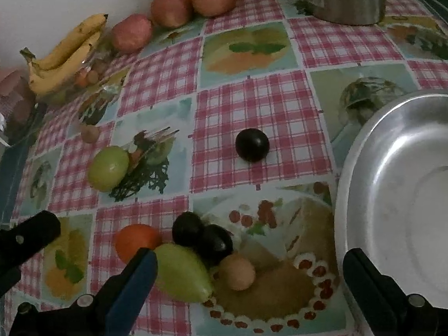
1. Nudging the green apple so it sits nearer the image's vertical centre line means moving it which way, left or right?
right
2. Starting your eye at the lone dark plum in the image and moving it to the orange @ x=137, y=240, does your gaze move left or right?
left
3. To move the green apple onto the spot of the small brown fruit @ x=236, y=271 by the shortest path, which way does it go in the image, left or right?
right
4. If you index the photo as a matrix with rows counted from the top, does the lone dark plum sit in an earlier row than the green pear?
yes
5. Where should a robot be, right or left of the orange @ x=137, y=240, to pull it away from the side edge of the picture it's nearest?
right
